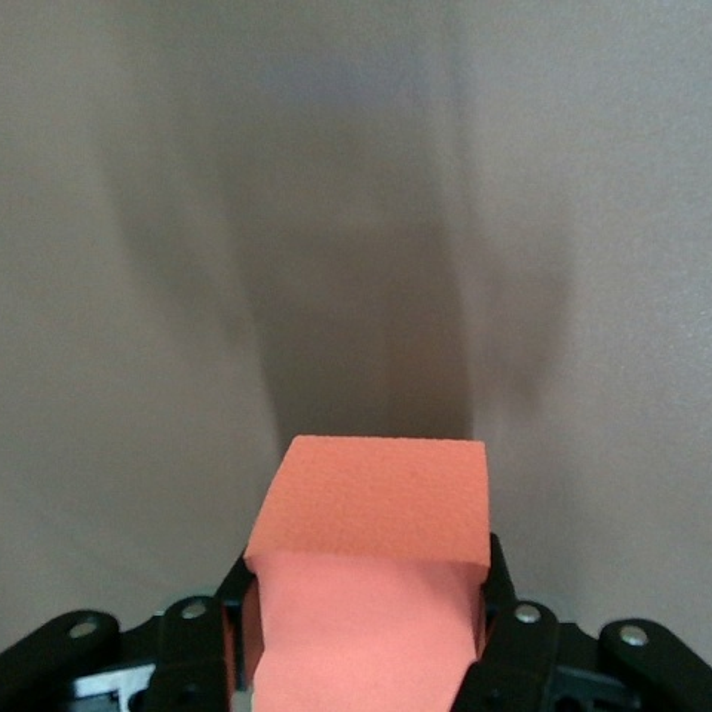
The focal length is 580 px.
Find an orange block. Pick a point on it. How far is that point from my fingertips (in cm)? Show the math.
Where the fingertips would meet: at (376, 579), depth ≈ 16.4 cm
Orange block: at (380, 496), depth ≈ 15.3 cm
Ahead = object depth - fingertip depth = 15.3 - 16.4 = -1.1 cm
Right of the fingertips ≈ 0.2 cm
Down from the fingertips ≈ -2.7 cm
Total distance = √(ahead² + right² + down²) = √((-1.1)² + 0.2² + (-2.7)²) = 2.9 cm
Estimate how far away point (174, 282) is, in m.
0.203
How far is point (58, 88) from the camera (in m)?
0.189
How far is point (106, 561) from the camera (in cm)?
25.6
